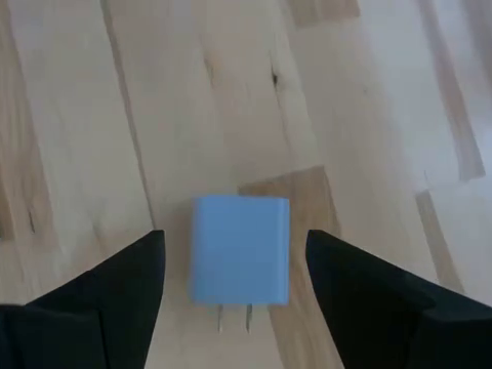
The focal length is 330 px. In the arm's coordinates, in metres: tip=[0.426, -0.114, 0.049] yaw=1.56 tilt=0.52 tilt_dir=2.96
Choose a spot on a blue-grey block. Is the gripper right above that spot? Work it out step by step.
Blue-grey block: pixel (240, 251)
Where the gripper would land: (226, 245)
Offset right in the image ≈ 0.005 m
Offset up in the image ≈ -0.003 m
Image right, in the arm's axes = (cos(yaw), sin(yaw)) = (cos(1.56), sin(1.56)) = (0.011, 1.000)
Image up, in the arm's axes = (-sin(yaw), cos(yaw)) = (-1.000, 0.011)
Move = offset right × image right + offset up × image up = 0.005 × (0.011, 1.000) + (-0.003) × (-1.000, 0.011) = (0.003, 0.005) m
New position = tip + move = (0.426, -0.114) + (0.003, 0.005) = (0.429, -0.109) m
Distance to move = √(0.003² + 0.005²) = 0.006 m
Lined up (within 0.02 m)? 0.006 < 0.02, so yes
